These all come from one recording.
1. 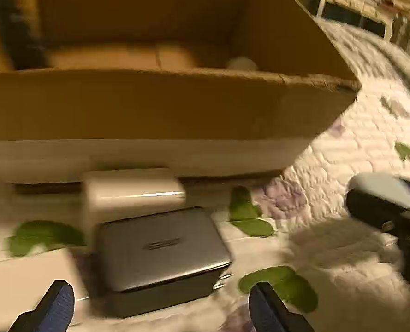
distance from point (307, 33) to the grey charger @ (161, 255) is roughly 19.1 centimeters
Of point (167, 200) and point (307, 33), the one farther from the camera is point (307, 33).
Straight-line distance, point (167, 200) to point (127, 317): 6.6 centimeters.
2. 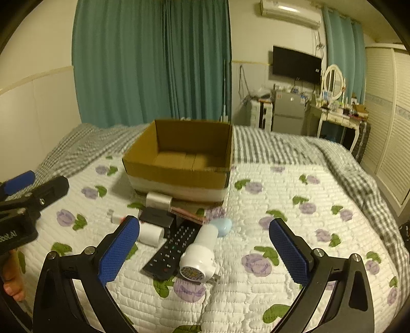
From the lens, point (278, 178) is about 39.9 centimeters away.
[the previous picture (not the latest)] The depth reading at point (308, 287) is 15.3 centimeters.
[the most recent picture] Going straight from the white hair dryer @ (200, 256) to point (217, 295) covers 6.1 centimeters.
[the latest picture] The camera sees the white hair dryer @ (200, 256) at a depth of 18.4 centimeters.
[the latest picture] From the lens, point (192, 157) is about 46.5 centimeters away.
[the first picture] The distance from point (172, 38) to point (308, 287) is 27.6 centimeters.
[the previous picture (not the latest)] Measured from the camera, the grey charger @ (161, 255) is 13.1 centimeters away.
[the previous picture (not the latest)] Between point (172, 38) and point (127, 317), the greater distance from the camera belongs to point (172, 38).
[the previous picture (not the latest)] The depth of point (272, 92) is 13.3 centimeters.
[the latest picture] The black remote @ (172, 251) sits 21.7 centimeters from the camera.
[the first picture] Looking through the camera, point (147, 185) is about 14.9 centimeters away.
